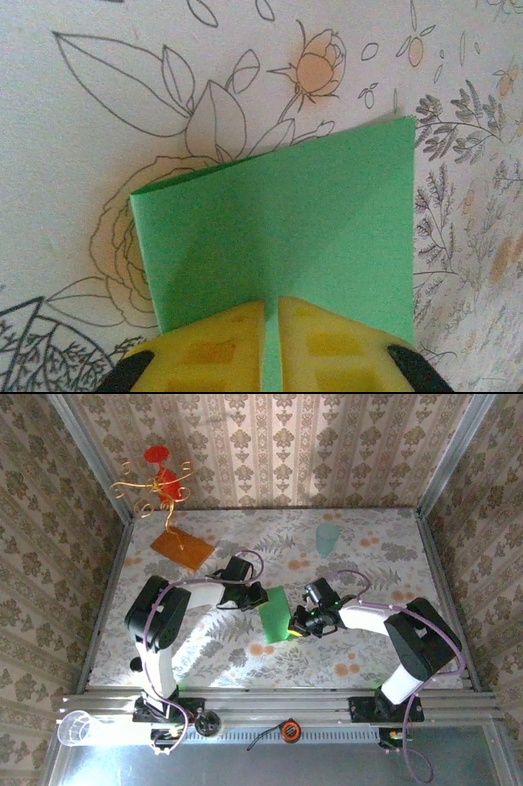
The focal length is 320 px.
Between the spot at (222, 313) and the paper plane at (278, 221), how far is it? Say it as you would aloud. Three centimetres
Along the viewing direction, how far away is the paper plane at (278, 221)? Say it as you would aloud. Nine centimetres
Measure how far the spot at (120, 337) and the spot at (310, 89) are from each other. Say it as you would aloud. Eight centimetres
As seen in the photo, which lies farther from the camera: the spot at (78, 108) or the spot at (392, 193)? The spot at (392, 193)
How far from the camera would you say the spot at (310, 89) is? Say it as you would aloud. Eight centimetres
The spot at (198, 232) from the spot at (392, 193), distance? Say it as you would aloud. Eight centimetres
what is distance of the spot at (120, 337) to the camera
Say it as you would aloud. Seven centimetres
